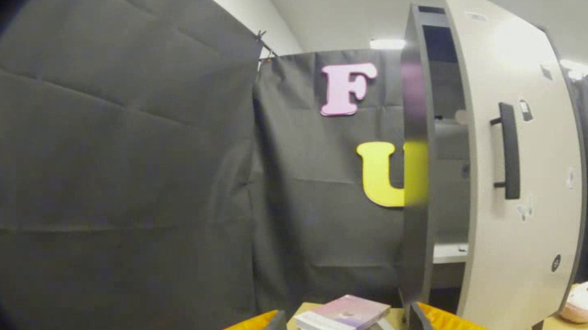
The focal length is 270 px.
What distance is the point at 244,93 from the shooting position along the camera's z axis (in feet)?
4.139

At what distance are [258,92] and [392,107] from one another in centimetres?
70.2

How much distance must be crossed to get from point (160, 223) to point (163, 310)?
326 millimetres

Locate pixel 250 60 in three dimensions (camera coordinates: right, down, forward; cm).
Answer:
(-26.1, -65.1, 132.3)

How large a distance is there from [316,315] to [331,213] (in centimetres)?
55.0

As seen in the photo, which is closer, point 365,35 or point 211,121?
point 211,121

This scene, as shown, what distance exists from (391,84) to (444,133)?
0.628m

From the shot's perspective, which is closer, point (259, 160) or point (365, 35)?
point (259, 160)

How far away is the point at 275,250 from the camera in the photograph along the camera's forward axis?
1122mm

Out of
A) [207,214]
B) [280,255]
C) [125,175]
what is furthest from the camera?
[280,255]

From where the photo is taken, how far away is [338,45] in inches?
116.76

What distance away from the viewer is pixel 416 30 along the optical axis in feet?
1.602

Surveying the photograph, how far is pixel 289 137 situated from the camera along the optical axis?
1.249m

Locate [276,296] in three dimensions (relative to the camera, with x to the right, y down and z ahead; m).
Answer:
(-0.107, 0.692, 1.074)

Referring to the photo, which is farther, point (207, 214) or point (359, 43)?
point (359, 43)

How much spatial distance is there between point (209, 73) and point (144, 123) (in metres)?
0.433

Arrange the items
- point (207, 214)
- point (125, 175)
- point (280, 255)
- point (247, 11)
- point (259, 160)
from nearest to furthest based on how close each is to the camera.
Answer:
1. point (125, 175)
2. point (207, 214)
3. point (280, 255)
4. point (259, 160)
5. point (247, 11)

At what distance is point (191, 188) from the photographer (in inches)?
35.11

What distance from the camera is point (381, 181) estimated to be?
42.47 inches

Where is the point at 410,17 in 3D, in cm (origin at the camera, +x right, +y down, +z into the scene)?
(28.7, -45.9, 53.9)

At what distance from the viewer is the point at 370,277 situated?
3.163 ft

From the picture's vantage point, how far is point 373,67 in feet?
4.136

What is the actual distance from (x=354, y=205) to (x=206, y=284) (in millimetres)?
717
